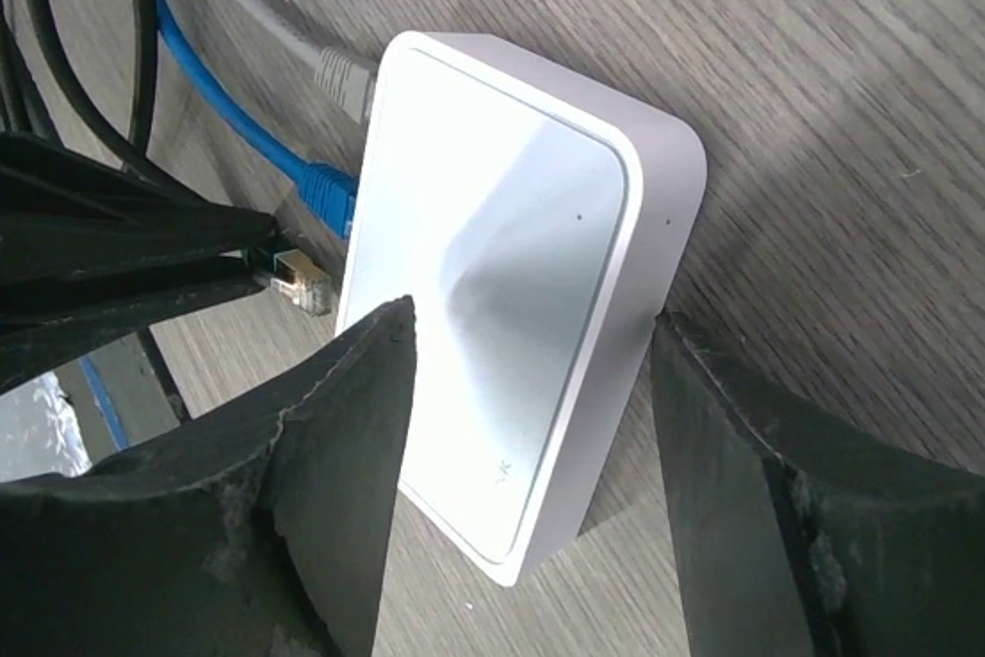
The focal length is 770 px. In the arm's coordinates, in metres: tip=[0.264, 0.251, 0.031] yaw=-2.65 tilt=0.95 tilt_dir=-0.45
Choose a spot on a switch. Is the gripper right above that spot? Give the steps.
Switch: pixel (512, 287)
Going straight down, the gripper lands at: (524, 321)
Error right in the picture: about 0.000 m
Error up in the picture: about 0.007 m
Picture right, in the arm's axes = (cos(yaw), sin(yaw)) = (cos(-2.65), sin(-2.65)) = (-0.882, -0.472)
Picture up, in the arm's axes = (-sin(yaw), cos(yaw)) = (0.472, -0.882)
Move = error right * picture right + error up * picture up = 0.000 * (-0.882, -0.472) + 0.007 * (0.472, -0.882) = (0.003, -0.006) m
Goal = tip + move = (0.264, 0.251) + (0.003, -0.006) = (0.267, 0.245) m
Distance to move = sqrt(0.003^2 + (-0.006)^2) = 0.007 m
Lined up (within 0.02 m)? 0.007 < 0.02, so yes
